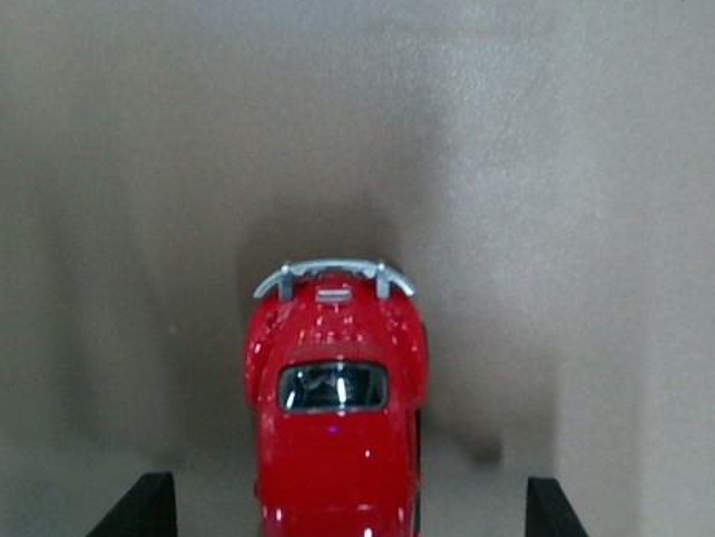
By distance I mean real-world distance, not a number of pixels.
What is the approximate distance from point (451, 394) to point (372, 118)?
0.079 m

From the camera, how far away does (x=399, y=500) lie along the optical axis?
0.416 ft

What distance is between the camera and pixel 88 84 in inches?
5.92

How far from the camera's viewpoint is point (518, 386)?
0.167m

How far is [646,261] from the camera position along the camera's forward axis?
0.524 feet

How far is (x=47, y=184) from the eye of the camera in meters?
0.155

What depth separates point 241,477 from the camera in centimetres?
17.2

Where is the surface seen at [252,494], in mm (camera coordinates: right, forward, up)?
(-30, 173, -65)

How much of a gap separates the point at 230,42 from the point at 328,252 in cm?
5.7

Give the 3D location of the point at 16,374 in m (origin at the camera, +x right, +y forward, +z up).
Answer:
(-0.091, 0.165, -0.028)

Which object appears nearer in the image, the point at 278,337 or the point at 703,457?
the point at 278,337

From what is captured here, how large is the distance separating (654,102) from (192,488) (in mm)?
165

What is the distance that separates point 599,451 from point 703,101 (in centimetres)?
10.2

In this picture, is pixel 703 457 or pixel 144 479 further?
pixel 703 457

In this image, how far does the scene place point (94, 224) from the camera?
0.157 metres

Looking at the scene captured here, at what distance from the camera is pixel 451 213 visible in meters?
0.157

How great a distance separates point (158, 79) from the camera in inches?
5.91

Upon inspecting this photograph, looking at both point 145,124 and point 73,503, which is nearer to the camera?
point 145,124

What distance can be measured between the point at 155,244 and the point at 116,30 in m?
0.053

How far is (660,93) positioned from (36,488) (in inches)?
7.92

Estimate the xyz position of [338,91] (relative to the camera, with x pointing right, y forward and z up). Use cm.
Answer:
(-0.4, 15.1, 4.4)
